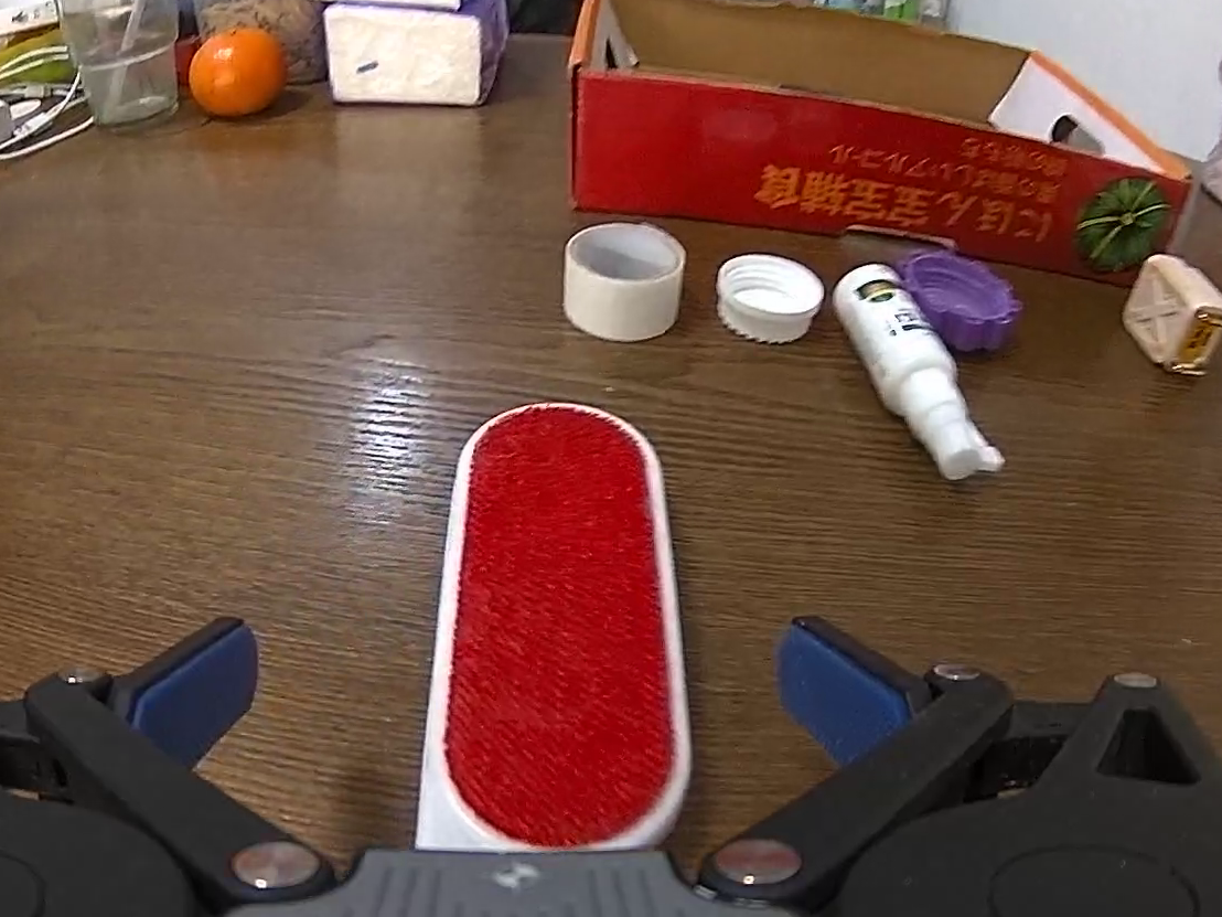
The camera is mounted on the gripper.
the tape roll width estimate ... 4 centimeters
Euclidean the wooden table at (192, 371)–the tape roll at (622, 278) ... 17 centimeters
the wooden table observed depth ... 29 centimeters
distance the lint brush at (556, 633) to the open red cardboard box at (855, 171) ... 27 centimeters
